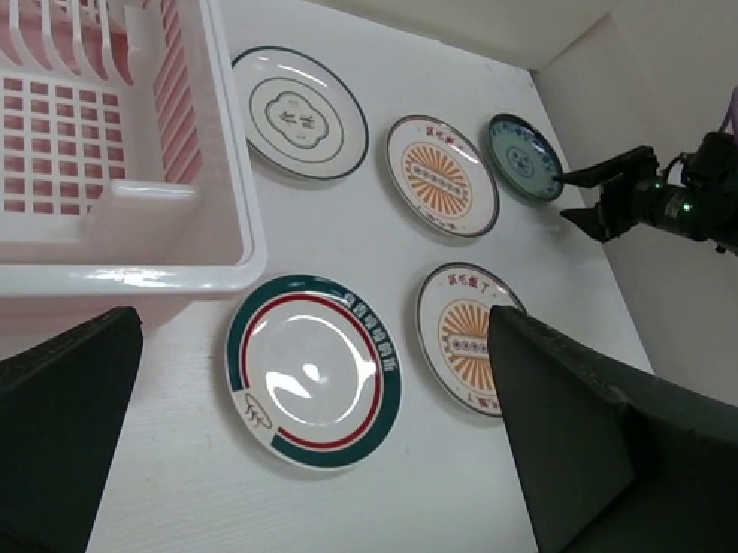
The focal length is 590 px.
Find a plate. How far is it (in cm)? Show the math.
Location: (314, 372)
Opposite edges: (313, 277), (313, 468)
Size in pixels = 468 - 277 = 191 px
True size: about 17.5 cm
Depth = focal length * true size / size in pixels = 590 * 17.5 / 191 = 54.1 cm
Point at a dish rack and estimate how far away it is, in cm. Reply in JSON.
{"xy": [51, 160], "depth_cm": 47.8}
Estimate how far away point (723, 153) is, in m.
0.631
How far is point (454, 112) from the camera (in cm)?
83.6
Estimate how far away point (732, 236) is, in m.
0.592
